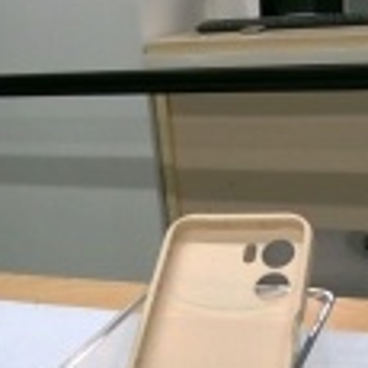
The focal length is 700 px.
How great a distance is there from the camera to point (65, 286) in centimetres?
62.8

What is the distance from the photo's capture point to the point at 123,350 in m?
0.344

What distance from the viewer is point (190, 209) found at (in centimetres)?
167.2

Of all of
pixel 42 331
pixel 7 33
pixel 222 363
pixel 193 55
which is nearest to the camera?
pixel 222 363

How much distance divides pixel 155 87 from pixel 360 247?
1.252 meters

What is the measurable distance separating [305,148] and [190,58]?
1.024 ft

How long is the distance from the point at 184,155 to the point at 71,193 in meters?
0.311

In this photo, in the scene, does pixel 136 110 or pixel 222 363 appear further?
pixel 136 110

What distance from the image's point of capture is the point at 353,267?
2112 mm

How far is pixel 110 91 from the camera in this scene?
4.223 ft

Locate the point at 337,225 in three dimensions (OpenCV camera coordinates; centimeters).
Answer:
(34.6, 9.4, 153.5)

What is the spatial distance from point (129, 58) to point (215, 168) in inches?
11.98

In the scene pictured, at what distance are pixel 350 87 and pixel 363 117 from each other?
1.133 ft

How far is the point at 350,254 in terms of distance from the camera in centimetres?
220.9

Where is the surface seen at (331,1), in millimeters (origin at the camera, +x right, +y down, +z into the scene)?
(388, -471, 1839)

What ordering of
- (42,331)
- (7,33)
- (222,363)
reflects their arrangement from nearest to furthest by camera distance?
(222,363) → (42,331) → (7,33)

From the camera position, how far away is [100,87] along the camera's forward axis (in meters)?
1.290

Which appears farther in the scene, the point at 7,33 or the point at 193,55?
the point at 7,33

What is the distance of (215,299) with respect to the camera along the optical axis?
1.157 ft

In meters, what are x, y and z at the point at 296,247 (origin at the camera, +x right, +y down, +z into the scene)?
(0.059, 0.034, 0.361)

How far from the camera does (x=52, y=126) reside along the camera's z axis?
1.714 metres

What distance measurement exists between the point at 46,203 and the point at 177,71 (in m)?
0.695
